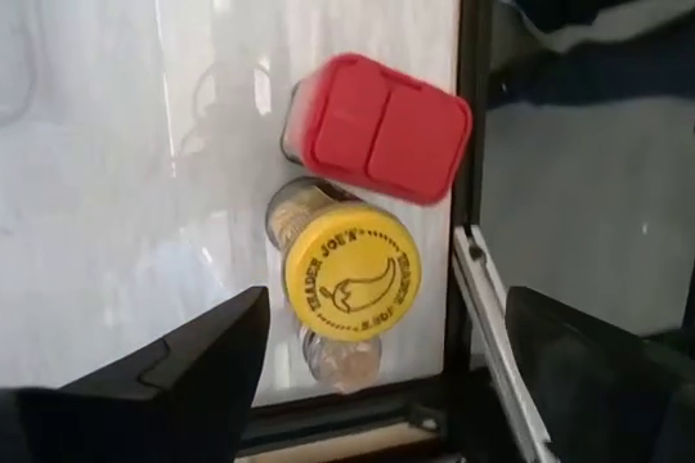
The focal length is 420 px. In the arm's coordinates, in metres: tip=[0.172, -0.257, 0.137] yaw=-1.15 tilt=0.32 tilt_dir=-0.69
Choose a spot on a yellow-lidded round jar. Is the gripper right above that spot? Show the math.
Yellow-lidded round jar: at (352, 273)
Spot straight below the gripper: (356, 272)
Offset right in the picture: about -0.001 m
Offset up in the picture: about -0.001 m
Picture right, in the arm's axes = (cos(yaw), sin(yaw)) = (cos(-1.15), sin(-1.15)) = (0.408, -0.913)
Picture up, in the arm's axes = (-sin(yaw), cos(yaw)) = (0.913, 0.408)
Move = offset right * picture right + offset up * picture up = -0.001 * (0.408, -0.913) + (-0.001) * (0.913, 0.408) = (-0.001, 0.001) m
Goal = tip + move = (0.172, -0.257) + (-0.001, 0.001) = (0.171, -0.256) m
Length of the move = sqrt((-0.001)^2 + 0.001^2) = 0.001 m
Lined up (within 0.02 m)? 0.001 < 0.02, so yes
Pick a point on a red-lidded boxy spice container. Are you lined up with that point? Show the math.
Red-lidded boxy spice container: at (381, 125)
Spot straight below the gripper: (356, 272)
Offset right in the picture: about 0.019 m
Offset up in the picture: about 0.050 m
Picture right, in the arm's axes = (cos(yaw), sin(yaw)) = (cos(-1.15), sin(-1.15)) = (0.408, -0.913)
Picture up, in the arm's axes = (-sin(yaw), cos(yaw)) = (0.913, 0.408)
Move = offset right * picture right + offset up * picture up = 0.019 * (0.408, -0.913) + 0.050 * (0.913, 0.408) = (0.053, 0.003) m
Goal = tip + move = (0.172, -0.257) + (0.053, 0.003) = (0.225, -0.254) m
Length of the move = sqrt(0.053^2 + 0.003^2) = 0.053 m
Lined up (within 0.02 m)? 0.053 >= 0.02, so no
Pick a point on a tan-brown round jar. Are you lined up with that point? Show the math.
Tan-brown round jar: at (341, 360)
Spot straight below the gripper: (356, 272)
Offset right in the picture: about 0.009 m, ignoring height (the point only appears left of the landing spot because of the viewpoint)
Offset up in the picture: about -0.064 m
Picture right, in the arm's axes = (cos(yaw), sin(yaw)) = (cos(-1.15), sin(-1.15)) = (0.408, -0.913)
Picture up, in the arm's axes = (-sin(yaw), cos(yaw)) = (0.913, 0.408)
Move = offset right * picture right + offset up * picture up = 0.009 * (0.408, -0.913) + (-0.064) * (0.913, 0.408) = (-0.055, -0.034) m
Goal = tip + move = (0.172, -0.257) + (-0.055, -0.034) = (0.117, -0.291) m
Length of the move = sqrt((-0.055)^2 + (-0.034)^2) = 0.065 m
Lined up (within 0.02 m)? 0.065 >= 0.02, so no
